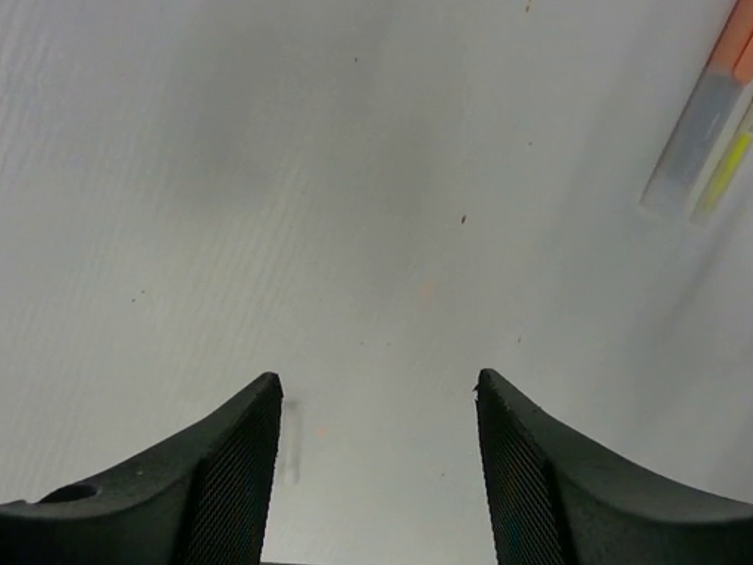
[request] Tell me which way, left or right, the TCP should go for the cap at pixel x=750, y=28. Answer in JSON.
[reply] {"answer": "right"}
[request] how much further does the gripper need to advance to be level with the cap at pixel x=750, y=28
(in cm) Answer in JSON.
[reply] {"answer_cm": 20.3}
